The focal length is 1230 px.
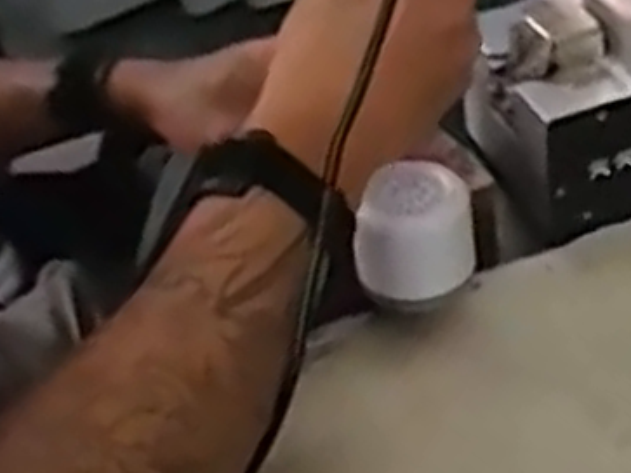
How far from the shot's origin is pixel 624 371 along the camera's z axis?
1.812 ft

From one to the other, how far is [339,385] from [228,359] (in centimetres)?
15.2

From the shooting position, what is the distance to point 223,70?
65.9 cm

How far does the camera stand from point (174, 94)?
2.160 feet

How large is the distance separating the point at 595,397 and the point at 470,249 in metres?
0.09

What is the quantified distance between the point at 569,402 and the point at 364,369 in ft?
0.34

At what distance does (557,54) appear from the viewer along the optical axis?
0.63 metres

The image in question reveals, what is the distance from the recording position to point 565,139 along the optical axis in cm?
60.7

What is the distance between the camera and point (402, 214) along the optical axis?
57.1cm

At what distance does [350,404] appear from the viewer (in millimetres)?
580

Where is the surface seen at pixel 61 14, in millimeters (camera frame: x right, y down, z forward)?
(-165, -144, 852)

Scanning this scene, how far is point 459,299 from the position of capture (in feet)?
2.05

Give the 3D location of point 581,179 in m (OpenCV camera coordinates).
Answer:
(0.136, -0.029, 0.627)

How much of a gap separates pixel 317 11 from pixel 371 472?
0.659 ft

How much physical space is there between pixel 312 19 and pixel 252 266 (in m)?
0.12

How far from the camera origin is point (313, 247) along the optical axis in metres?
0.48

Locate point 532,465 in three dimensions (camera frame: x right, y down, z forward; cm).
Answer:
(9.5, 10.0, 53.0)
